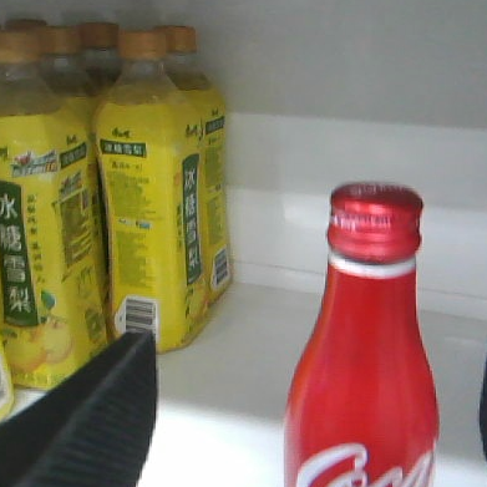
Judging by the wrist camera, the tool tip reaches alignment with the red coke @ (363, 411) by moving down.
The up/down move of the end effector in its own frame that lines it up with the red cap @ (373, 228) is 8 mm up.
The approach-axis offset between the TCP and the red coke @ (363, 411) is 48 mm.
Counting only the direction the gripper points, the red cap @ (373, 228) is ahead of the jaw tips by 59 mm.
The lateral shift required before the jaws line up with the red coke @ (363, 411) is 12 mm right.
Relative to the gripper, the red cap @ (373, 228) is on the right.
